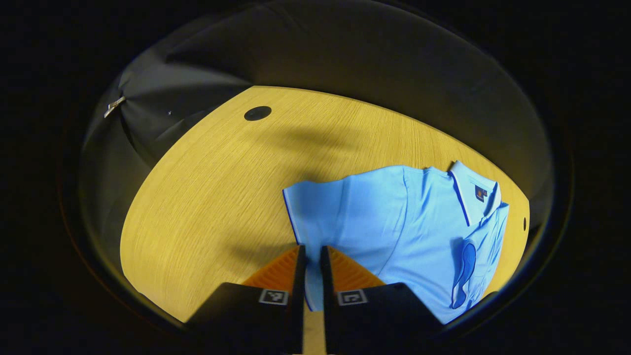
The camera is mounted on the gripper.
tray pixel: tray not found
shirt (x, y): 394,222
